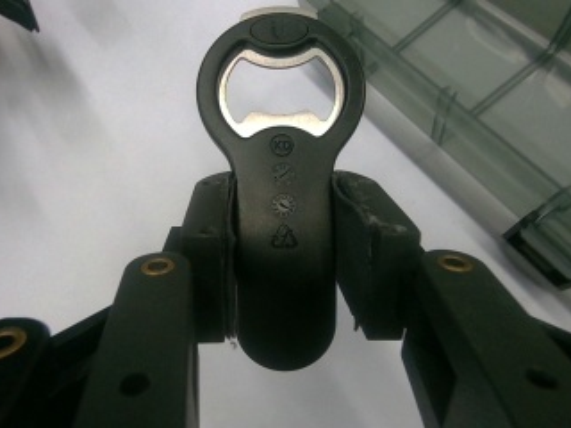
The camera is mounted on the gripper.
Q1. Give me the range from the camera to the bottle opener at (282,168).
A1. roughly 0.088 metres

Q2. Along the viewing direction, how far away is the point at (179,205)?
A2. roughly 0.200 metres

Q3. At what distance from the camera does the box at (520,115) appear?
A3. roughly 0.170 metres

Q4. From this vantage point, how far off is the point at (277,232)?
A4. roughly 0.086 metres

